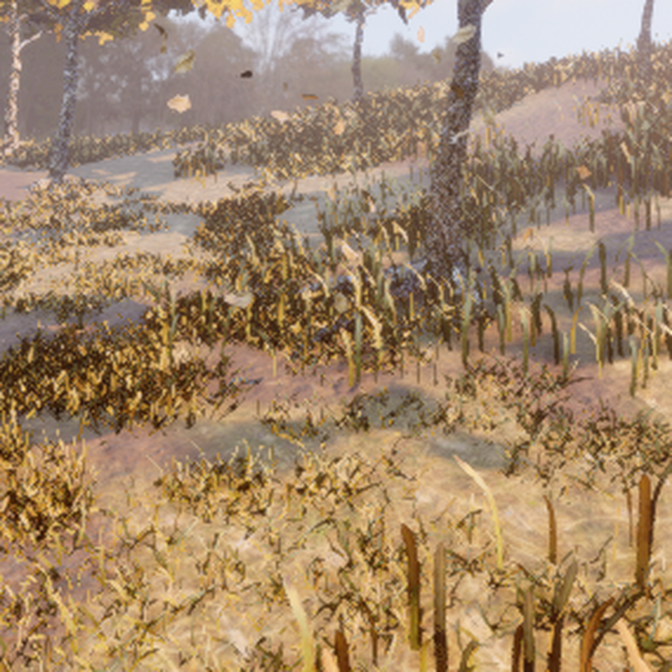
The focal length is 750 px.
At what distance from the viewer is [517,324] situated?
12.6 meters

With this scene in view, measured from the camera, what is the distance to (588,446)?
28.1ft

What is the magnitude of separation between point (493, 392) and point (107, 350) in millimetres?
5618

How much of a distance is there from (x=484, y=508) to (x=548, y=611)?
5.80 ft

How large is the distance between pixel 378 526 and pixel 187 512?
1.92 metres

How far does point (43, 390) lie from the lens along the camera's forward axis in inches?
399

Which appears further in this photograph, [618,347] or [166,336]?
[166,336]

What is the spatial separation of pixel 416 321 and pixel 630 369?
10.6 feet

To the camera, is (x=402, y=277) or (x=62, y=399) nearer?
(x=62, y=399)

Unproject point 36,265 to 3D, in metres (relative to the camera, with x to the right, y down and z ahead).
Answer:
(-7.71, -1.84, 18.31)

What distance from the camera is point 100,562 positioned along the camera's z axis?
21.7 feet

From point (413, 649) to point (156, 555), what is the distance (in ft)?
7.74

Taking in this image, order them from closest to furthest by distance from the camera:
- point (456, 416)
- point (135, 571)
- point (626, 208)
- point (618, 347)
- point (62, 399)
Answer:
point (135, 571) < point (456, 416) < point (62, 399) < point (618, 347) < point (626, 208)

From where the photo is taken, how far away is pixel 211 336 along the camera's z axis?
12162 millimetres

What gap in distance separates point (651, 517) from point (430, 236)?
7876 mm

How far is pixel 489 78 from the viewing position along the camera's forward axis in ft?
129

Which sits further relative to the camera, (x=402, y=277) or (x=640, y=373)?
(x=402, y=277)

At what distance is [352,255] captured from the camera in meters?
11.2

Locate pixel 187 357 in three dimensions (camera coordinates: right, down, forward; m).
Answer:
(-2.26, 0.29, 11.14)

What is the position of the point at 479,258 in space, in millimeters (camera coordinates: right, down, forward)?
(2704, -1594, 15463)

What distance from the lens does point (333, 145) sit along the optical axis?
31480mm

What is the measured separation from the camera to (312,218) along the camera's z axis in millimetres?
21709

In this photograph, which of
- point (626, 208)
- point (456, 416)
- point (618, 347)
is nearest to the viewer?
point (456, 416)
